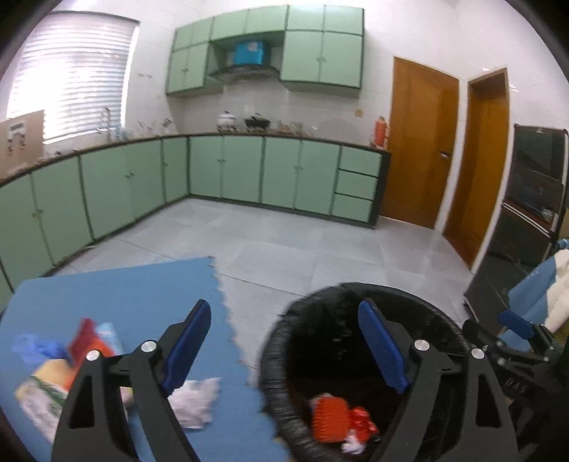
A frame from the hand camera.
### If you stretched a string from pixel (222, 152) straight to the blue mat at pixel (117, 295), how long would it be? A rough figure will do.
My estimate is 2.1 m.

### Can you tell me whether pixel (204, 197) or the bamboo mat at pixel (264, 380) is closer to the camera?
I can't tell, because I don't see any bamboo mat.

### How far back is pixel (256, 103) relative to the black-lined trash bin at pixel (285, 341), as seen by the camera? A rough figure will do.
Roughly 2.0 m.

### What's the spatial distance between the crumpled white tissue at pixel (194, 402) and pixel (233, 92)? A rough figure will do.
It's about 2.9 m.

### Estimate how far from the lens pixel (448, 205) is. A rough figure will do.
That's 2.1 m.

